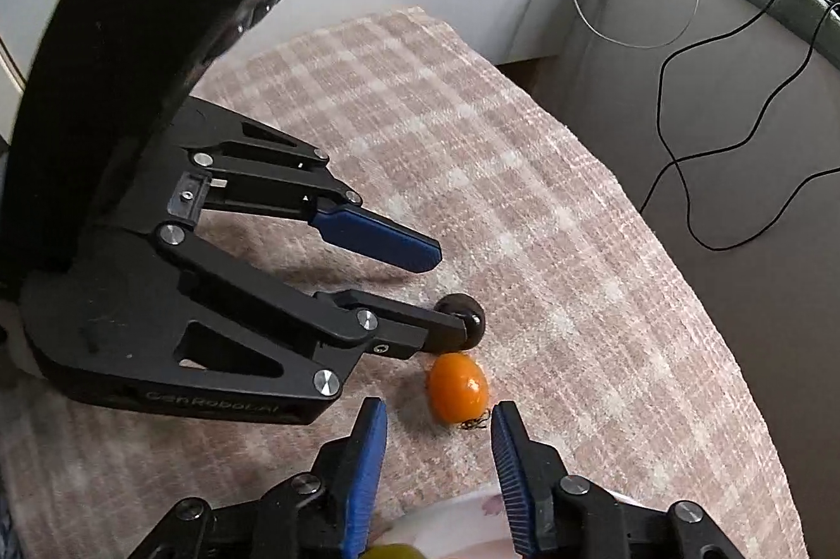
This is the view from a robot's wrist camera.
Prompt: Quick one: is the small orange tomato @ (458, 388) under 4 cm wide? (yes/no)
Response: yes

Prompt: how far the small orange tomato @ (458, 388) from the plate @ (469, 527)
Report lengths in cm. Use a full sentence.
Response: The small orange tomato @ (458, 388) and the plate @ (469, 527) are 5.4 cm apart.

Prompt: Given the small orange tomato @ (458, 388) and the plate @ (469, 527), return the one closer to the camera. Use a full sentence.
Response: In this photo, of the small orange tomato @ (458, 388) and the plate @ (469, 527), the one closer to the camera is the plate.

